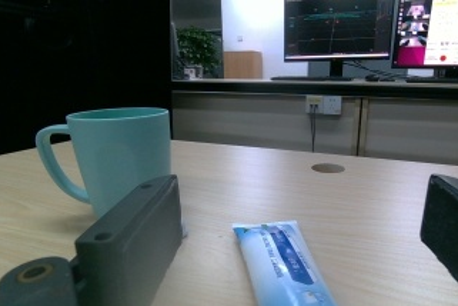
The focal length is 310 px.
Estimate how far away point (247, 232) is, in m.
0.244
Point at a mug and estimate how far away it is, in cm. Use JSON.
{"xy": [119, 156], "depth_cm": 26.1}
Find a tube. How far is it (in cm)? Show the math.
Pixel: (291, 279)
Endpoints: (254, 295), (319, 276)
Size in the image = √((319 − 254)² + (295 − 276)²) = 68 px
Actual size ≈ 3.8 cm
Depth = focal length × actual size ÷ size in the image = 310 × 3.8 ÷ 68 = 17.3 cm
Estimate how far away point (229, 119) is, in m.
1.649
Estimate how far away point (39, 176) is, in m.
0.425
